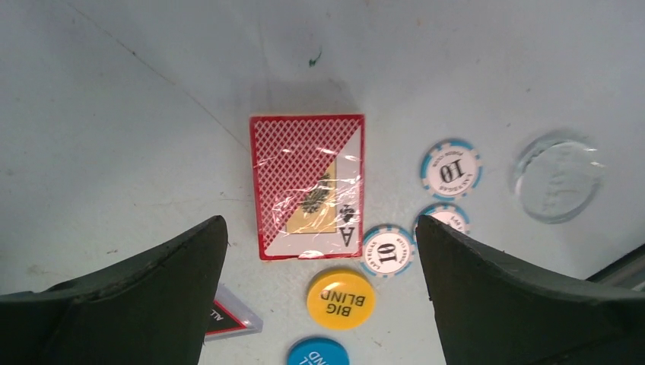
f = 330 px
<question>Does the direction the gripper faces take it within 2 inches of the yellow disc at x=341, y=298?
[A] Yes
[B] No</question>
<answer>[B] No</answer>
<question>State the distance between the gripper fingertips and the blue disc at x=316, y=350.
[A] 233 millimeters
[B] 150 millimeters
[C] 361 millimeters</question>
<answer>[B] 150 millimeters</answer>
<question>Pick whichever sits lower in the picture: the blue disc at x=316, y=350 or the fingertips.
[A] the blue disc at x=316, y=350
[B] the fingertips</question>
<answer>[A] the blue disc at x=316, y=350</answer>
